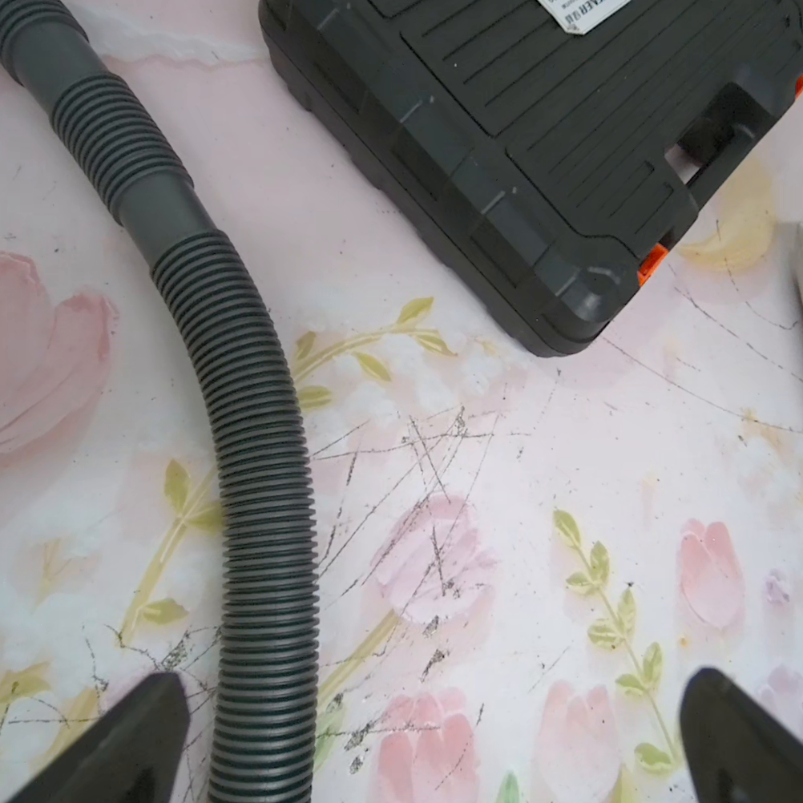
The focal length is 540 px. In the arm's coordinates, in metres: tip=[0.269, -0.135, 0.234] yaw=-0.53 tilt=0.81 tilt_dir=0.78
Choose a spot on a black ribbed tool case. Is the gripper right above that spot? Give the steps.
Black ribbed tool case: at (504, 62)
Going straight down, the gripper lands at: (331, 620)
Error right in the image: about 0.079 m
Error up in the image: about 0.296 m
Image right, in the arm's axes = (cos(yaw), sin(yaw)) = (cos(-0.53), sin(-0.53)) = (0.863, -0.506)
Image up, in the arm's axes = (-sin(yaw), cos(yaw)) = (0.506, 0.863)
Move = error right * image right + error up * image up = 0.079 * (0.863, -0.506) + 0.296 * (0.506, 0.863) = (0.218, 0.215) m
Target = tip + move = (0.269, -0.135) + (0.218, 0.215) = (0.487, 0.080) m
Length of the move = sqrt(0.218^2 + 0.215^2) = 0.306 m
Lined up (within 0.02 m)? 0.306 >= 0.02, so no
